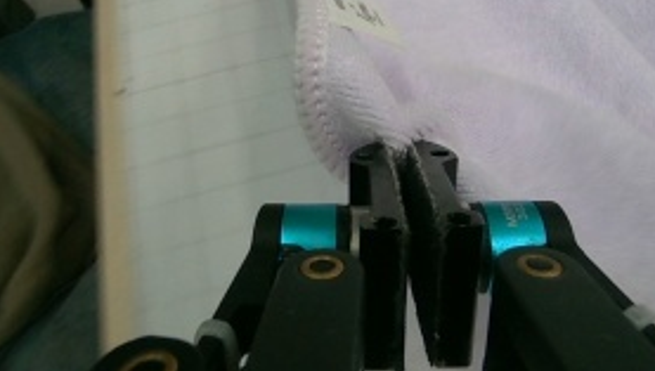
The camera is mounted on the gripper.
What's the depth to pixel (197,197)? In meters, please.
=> 0.193 meters.
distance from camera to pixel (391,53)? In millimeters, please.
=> 168 millimeters.
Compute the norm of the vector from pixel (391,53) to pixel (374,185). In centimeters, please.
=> 8.6 centimeters.
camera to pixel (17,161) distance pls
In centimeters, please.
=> 29.1 centimeters.
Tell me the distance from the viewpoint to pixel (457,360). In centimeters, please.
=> 8.4 centimeters.
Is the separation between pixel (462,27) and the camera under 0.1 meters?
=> No.
